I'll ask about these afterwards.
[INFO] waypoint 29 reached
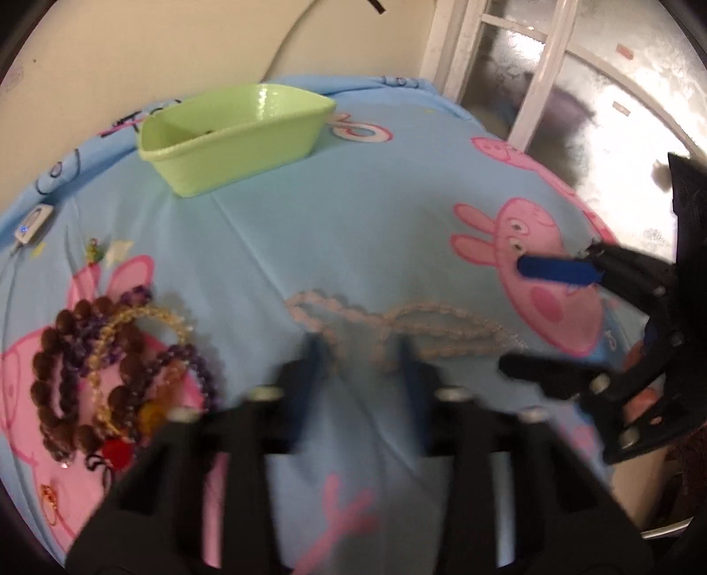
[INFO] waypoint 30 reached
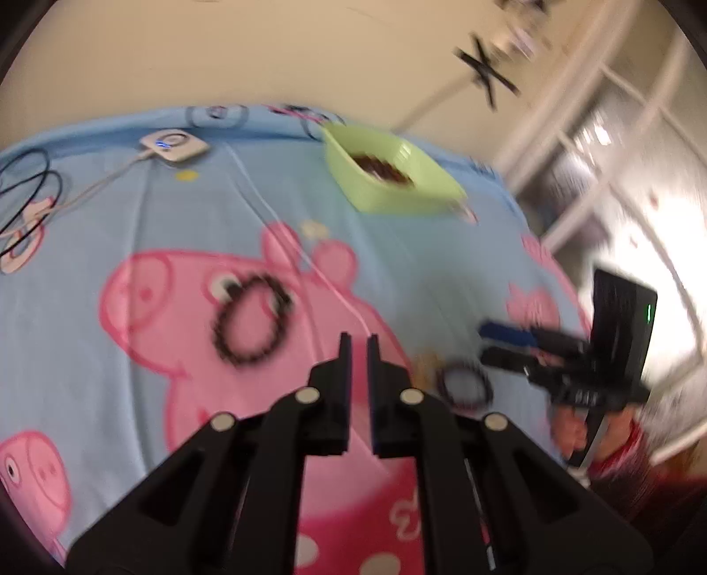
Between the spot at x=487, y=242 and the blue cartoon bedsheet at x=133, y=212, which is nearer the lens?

blue cartoon bedsheet at x=133, y=212

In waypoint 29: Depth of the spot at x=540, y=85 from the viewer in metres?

0.313

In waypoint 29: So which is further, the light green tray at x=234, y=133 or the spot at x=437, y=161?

spot at x=437, y=161

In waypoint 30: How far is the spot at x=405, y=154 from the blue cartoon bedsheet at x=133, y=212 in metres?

0.387

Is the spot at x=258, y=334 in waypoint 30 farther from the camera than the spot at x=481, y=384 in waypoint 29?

yes

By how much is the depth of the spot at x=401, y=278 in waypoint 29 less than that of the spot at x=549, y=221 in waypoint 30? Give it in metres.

0.446

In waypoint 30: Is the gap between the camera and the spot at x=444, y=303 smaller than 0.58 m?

yes

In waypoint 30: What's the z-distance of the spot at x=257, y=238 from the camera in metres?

0.219

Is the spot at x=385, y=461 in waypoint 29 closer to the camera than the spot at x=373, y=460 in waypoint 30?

yes

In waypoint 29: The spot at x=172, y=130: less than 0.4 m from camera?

yes

